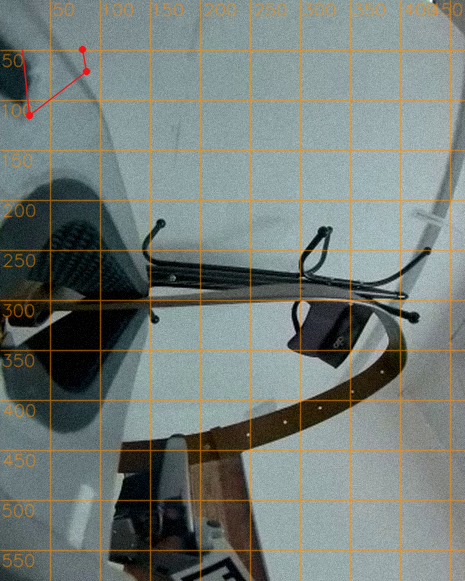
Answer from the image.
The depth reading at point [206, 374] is 100.9 cm.
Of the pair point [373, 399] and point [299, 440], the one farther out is point [373, 399].
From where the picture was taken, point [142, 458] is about 17.8 cm away.
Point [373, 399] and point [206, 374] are 160.1 cm apart.
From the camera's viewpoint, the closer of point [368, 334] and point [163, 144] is point [163, 144].
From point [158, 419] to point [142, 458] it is 127.6 cm.
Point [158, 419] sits 119.3 cm from the camera.
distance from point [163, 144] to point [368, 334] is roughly 133.9 cm
